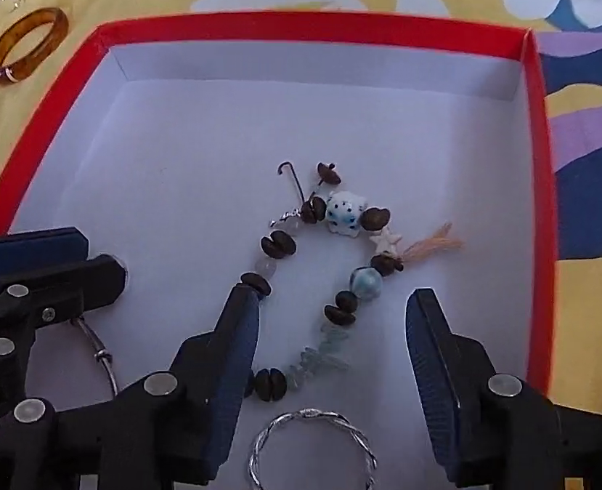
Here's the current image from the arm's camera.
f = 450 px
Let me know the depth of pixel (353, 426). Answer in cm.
about 13.2 cm
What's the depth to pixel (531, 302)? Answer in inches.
about 4.6 in
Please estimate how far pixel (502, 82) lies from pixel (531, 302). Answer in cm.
about 9.3 cm
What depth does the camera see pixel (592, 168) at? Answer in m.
about 0.152 m
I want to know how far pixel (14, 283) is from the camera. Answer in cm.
about 11.9 cm
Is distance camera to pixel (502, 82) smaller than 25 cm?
yes
